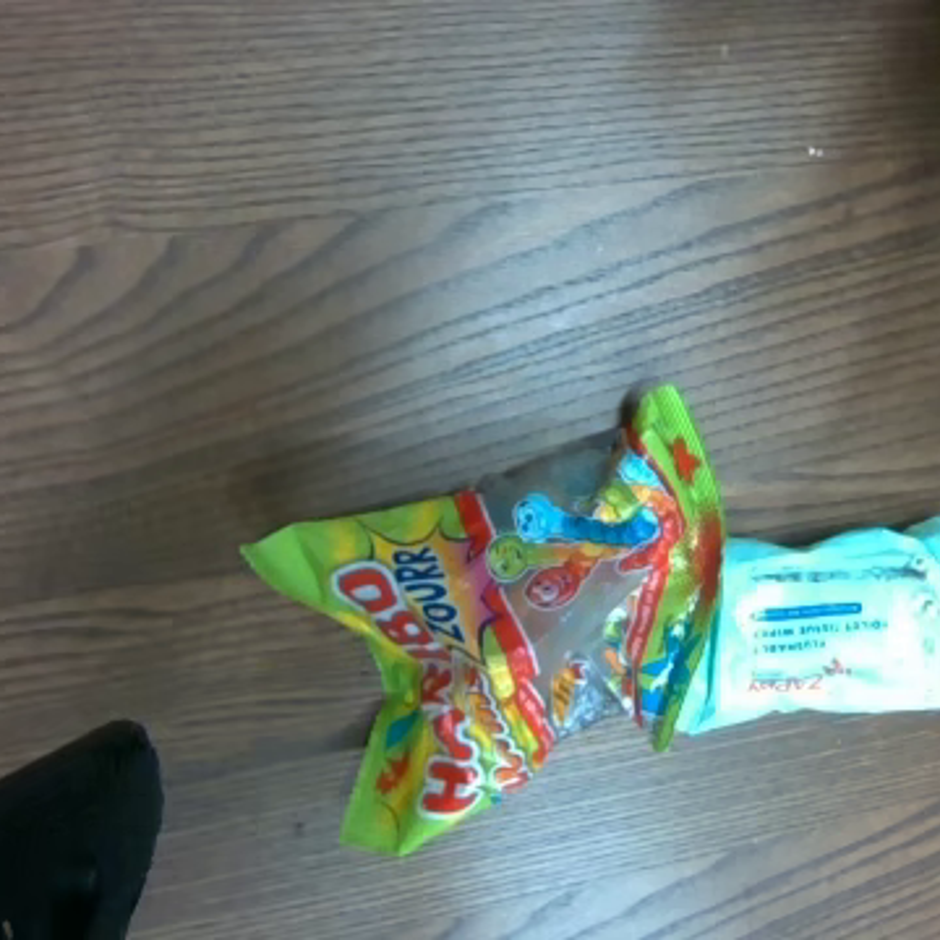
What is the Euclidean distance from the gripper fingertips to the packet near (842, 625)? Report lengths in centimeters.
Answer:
25.9 centimeters.
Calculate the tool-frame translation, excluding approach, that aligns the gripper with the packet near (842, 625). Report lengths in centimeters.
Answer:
Right by 9.8 centimeters, down by 12.9 centimeters.
